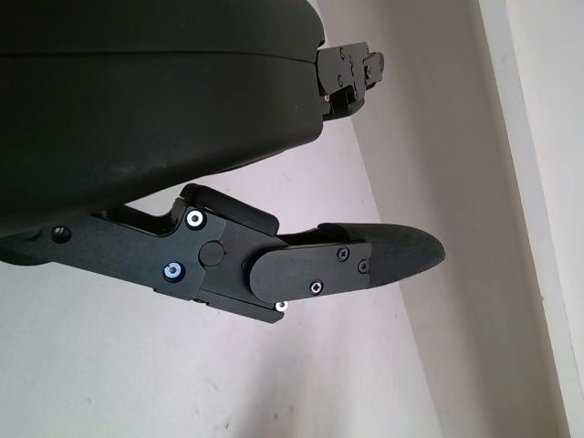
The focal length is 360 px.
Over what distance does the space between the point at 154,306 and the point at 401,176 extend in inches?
15.10

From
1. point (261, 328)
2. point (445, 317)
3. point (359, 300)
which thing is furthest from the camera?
point (445, 317)

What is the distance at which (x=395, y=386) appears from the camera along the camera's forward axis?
395mm

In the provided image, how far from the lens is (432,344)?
1.677 feet

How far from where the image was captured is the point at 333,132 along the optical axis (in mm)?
429

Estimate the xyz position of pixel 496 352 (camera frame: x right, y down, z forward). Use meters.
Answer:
(0.278, 0.186, 0.480)

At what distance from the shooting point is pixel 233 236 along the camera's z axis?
0.266 ft

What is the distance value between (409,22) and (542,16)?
13.5cm

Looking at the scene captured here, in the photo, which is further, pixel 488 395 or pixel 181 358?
pixel 488 395

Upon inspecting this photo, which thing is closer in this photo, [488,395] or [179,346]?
[179,346]

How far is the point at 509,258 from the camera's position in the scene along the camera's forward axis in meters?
0.439

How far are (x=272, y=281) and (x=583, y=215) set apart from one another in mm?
477

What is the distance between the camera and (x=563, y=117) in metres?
0.393

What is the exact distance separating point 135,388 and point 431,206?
1.357ft

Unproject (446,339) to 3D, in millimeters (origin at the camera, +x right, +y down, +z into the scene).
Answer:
(221, 177, 506)

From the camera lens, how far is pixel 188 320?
0.624 feet

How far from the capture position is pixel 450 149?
440mm

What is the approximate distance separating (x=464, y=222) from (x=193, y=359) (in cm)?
38.8

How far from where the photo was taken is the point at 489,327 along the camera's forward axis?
1.560 ft

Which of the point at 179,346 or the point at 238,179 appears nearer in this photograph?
the point at 179,346

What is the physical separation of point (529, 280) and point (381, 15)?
37.2cm

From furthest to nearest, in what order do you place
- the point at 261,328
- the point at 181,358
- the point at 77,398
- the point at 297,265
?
the point at 261,328 → the point at 181,358 → the point at 77,398 → the point at 297,265

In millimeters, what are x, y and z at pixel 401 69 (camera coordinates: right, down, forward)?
(136, -182, 443)
